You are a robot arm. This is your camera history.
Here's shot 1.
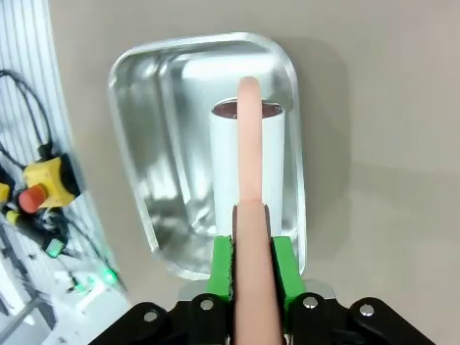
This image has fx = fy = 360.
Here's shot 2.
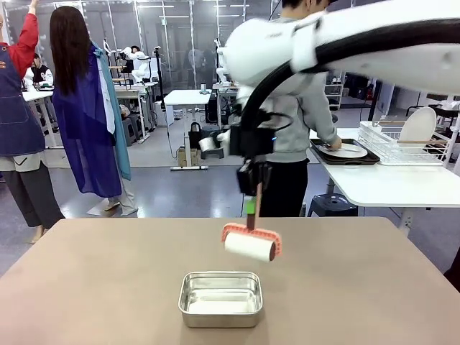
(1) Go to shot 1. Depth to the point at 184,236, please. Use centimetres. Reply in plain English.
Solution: The z-distance from the camera to the point at 184,236 is 30.8 cm.
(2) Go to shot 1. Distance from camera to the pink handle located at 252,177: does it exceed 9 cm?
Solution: Yes
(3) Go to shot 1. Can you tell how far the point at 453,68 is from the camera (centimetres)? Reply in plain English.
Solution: The depth of the point at 453,68 is 19.7 cm.
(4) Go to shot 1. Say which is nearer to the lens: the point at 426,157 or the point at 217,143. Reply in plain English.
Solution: In the depth comparison of the point at 426,157 and the point at 217,143, the closer one is the point at 217,143.
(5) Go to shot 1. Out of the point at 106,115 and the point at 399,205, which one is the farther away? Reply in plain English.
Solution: Between the point at 106,115 and the point at 399,205, the greater distance from the camera belongs to the point at 106,115.
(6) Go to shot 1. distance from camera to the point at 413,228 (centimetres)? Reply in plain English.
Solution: The distance between the lens and the point at 413,228 is 25.6 cm.
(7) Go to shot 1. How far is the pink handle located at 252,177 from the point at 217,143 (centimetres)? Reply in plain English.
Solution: Between the pink handle located at 252,177 and the point at 217,143, the distance is 3.4 cm.
